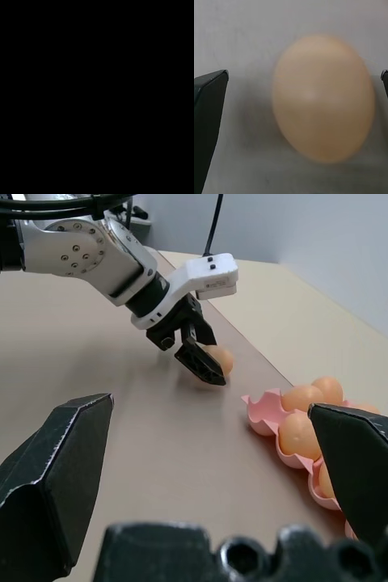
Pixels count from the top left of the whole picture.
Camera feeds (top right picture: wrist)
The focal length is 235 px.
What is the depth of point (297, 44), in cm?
9.5
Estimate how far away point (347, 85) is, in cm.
8.3
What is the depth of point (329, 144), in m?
0.085
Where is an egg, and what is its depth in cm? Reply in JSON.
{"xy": [322, 96], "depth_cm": 8.2}
